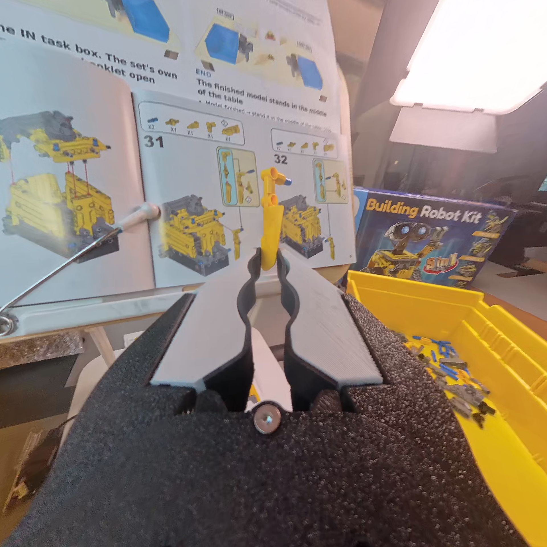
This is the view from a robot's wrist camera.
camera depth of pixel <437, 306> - 37.8 centimeters.
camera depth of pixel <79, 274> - 12.5 centimeters.
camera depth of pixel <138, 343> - 7.4 centimeters.
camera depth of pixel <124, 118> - 14.0 centimeters.
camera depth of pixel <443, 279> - 45.8 centimeters.
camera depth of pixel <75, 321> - 12.4 centimeters.
